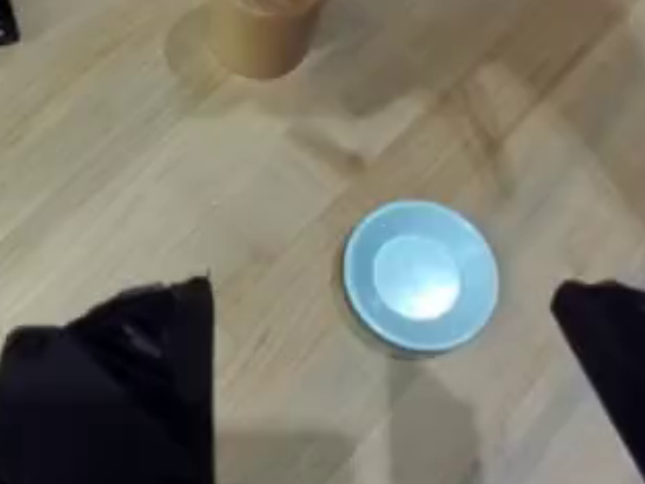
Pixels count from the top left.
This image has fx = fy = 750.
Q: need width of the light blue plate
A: I'd say 7.9 cm.
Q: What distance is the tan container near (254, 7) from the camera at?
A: I'd say 36.9 cm.
